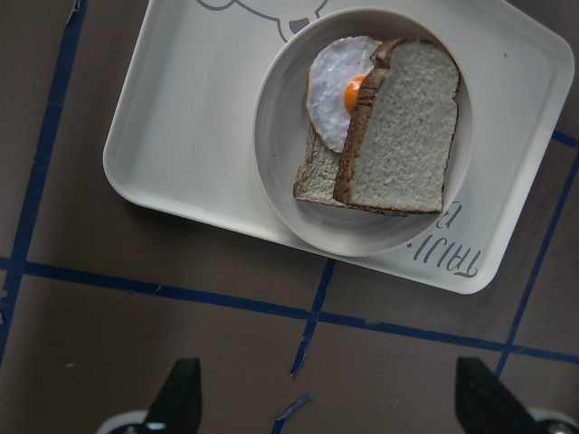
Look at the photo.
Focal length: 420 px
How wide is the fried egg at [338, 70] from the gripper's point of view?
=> Looks like 4 cm.
